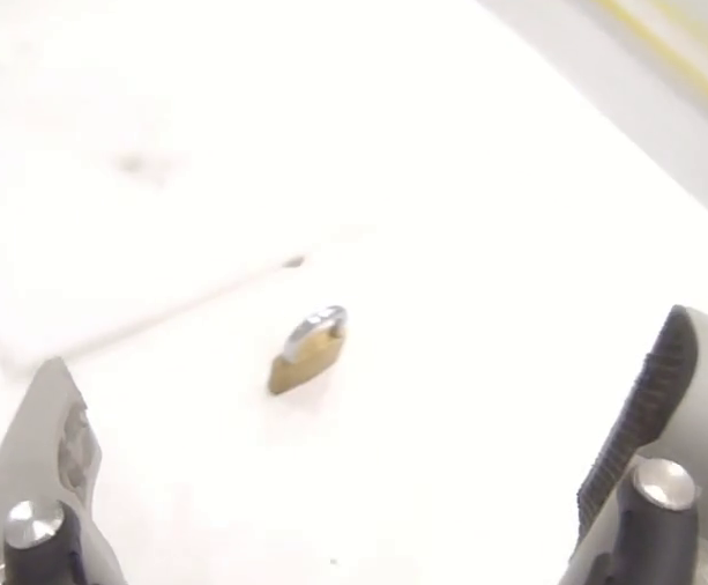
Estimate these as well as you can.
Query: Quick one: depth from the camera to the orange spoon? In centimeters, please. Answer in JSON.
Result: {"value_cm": null}
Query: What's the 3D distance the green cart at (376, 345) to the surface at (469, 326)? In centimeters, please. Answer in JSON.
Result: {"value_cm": null}
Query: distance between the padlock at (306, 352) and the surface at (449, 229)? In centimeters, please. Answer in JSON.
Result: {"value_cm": 16.1}
